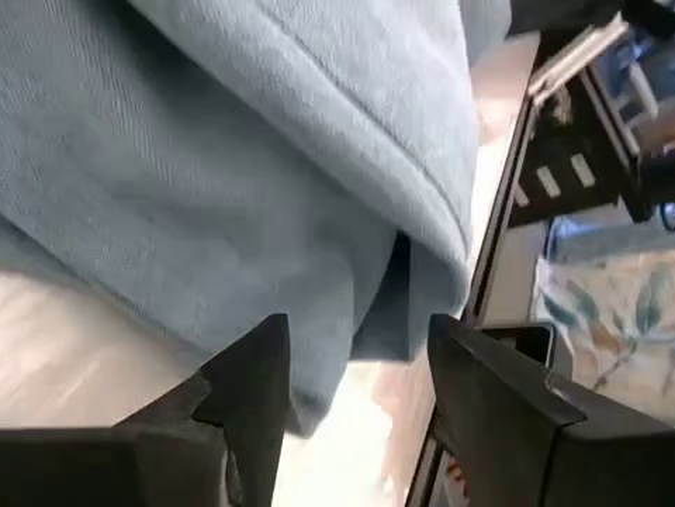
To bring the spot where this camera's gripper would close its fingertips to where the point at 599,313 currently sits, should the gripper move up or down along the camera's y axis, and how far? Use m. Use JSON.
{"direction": "down", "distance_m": 0.267}

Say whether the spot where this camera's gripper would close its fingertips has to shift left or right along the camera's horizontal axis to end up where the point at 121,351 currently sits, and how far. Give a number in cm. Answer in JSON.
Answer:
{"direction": "left", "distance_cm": 7.1}

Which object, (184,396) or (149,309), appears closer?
(184,396)

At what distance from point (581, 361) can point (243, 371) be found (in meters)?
2.381

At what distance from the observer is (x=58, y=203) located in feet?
0.408

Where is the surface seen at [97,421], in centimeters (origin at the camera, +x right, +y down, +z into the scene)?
(-6.9, 4.8, 12.6)

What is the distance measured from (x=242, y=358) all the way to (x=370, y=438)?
0.467 feet

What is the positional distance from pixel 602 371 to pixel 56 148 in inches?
92.15

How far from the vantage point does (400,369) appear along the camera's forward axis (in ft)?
0.749

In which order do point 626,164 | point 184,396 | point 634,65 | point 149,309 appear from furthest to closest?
point 634,65 → point 626,164 → point 149,309 → point 184,396

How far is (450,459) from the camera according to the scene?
23.3 cm

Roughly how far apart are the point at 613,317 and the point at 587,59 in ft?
6.745

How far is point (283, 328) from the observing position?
0.318ft

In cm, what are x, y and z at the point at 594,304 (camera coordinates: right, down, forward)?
(125.4, 25.2, 227.0)

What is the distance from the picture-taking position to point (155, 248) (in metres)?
0.139

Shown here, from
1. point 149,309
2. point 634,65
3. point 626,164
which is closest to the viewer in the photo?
point 149,309

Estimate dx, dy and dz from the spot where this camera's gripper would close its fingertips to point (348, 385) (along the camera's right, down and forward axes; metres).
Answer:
(-0.001, 0.038, 0.091)

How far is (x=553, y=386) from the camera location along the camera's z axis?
7.0 centimetres

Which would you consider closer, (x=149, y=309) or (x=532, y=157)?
(x=149, y=309)

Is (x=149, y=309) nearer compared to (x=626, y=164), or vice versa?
(x=149, y=309)

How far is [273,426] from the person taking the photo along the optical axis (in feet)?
0.272

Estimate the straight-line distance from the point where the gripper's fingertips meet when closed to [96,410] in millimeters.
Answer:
81

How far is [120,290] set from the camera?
132 millimetres

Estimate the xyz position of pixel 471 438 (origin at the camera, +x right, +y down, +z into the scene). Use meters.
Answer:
(0.024, 0.034, 0.083)

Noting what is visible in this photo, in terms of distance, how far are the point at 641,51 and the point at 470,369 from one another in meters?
2.710

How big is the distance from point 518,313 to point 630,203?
1.791m

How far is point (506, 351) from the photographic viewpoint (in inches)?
3.34
